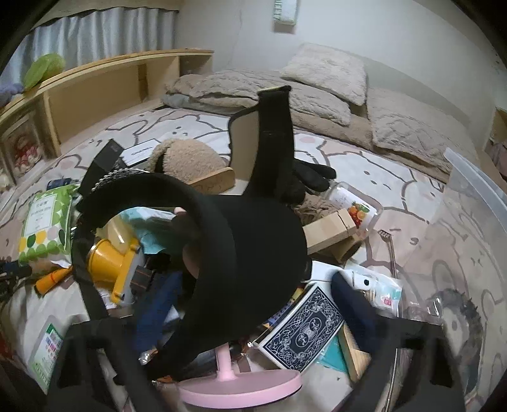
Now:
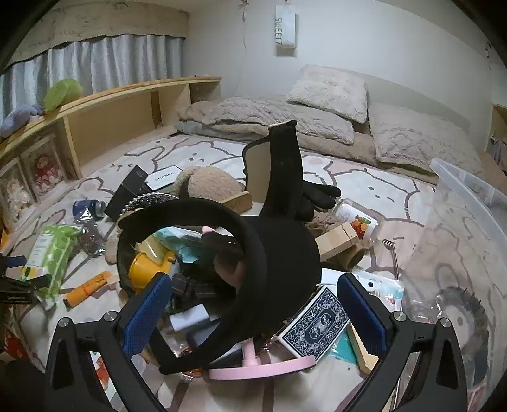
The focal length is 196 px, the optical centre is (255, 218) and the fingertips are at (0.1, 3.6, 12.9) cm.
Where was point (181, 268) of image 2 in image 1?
[145, 259]
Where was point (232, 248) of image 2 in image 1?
[199, 233]
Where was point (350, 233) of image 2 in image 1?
[347, 222]
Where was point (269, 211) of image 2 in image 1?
[252, 190]
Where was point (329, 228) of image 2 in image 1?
[322, 213]
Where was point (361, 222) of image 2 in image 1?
[358, 209]
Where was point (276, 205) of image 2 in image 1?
[260, 184]
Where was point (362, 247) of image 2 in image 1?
[359, 238]
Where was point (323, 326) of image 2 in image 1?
[312, 333]
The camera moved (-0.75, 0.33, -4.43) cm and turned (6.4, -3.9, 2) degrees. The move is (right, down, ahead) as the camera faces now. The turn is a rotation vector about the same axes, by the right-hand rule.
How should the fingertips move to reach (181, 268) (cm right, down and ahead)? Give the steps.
In image 1: (145, 259)
Lens distortion: too large to triangulate
Estimated depth ≈ 21.4 cm
Right of the camera ≈ -8.8 cm
Down from the camera ≈ 5.9 cm
From the fingertips = (right, down, depth) - fingertips = (-8.8, 5.9, 21.4) - (0.1, 3.6, 12.9) = (-8.9, 2.3, 8.5) cm
Is that point where the fingertips would close? no
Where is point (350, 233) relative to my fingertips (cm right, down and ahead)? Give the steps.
In image 1: (347, 222)
Lens distortion: too large to triangulate
Estimated depth ≈ 25.7 cm
Right of the camera ≈ 13.7 cm
Down from the camera ≈ 2.2 cm
From the fingertips = (right, down, depth) - fingertips = (13.7, 2.2, 25.7) - (0.1, 3.6, 12.9) = (13.6, -1.4, 12.8) cm
Is that point where the fingertips would close? no
